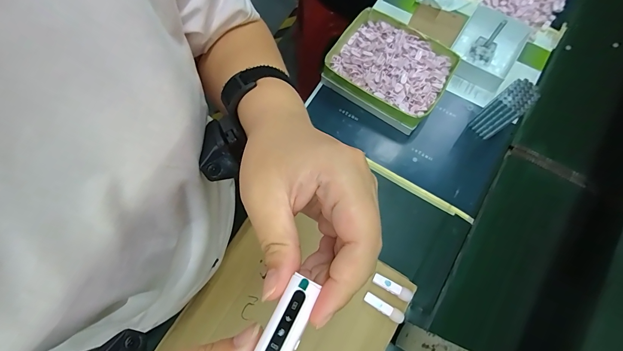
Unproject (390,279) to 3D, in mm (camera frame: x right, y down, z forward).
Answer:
(125, 167, 512)

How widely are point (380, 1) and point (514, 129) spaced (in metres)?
0.42

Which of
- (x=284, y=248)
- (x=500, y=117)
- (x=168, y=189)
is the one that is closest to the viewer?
(x=284, y=248)

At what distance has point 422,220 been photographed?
606 millimetres

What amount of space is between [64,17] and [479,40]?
2.523 ft

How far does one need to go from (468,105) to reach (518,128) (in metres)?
0.11

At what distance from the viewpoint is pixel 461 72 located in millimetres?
690

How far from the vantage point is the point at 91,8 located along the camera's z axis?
160 mm

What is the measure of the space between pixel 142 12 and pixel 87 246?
0.482ft

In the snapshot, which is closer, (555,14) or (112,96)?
(112,96)

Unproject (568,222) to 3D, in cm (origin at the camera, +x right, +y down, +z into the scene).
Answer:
(48.9, 9.0, 62.0)

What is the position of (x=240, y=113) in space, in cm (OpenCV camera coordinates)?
(-5.6, -4.8, 24.8)

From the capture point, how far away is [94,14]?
0.16 meters

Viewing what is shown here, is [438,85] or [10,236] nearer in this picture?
[10,236]

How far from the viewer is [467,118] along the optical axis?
2.209 ft

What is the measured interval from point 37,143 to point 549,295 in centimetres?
80.0

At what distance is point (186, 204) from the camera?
10.16 inches

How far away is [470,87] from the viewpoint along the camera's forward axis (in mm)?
699

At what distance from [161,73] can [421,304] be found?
21.43 inches

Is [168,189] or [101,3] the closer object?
[101,3]

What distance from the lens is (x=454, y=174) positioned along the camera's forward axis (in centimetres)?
64.4

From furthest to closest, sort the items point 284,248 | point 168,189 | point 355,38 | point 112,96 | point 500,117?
1. point 355,38
2. point 500,117
3. point 168,189
4. point 112,96
5. point 284,248

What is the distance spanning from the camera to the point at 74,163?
178mm
